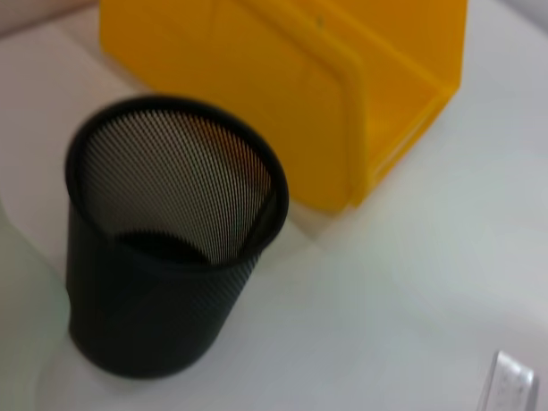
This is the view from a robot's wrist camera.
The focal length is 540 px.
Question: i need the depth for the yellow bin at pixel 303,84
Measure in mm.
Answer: 280mm.

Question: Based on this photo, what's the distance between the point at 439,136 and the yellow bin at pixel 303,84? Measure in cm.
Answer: 16.8cm.

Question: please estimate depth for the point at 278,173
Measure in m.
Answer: 0.213m.

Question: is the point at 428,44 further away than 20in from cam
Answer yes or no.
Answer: No.

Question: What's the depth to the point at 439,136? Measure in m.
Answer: 0.409m.

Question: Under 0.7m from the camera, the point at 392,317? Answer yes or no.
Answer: Yes.

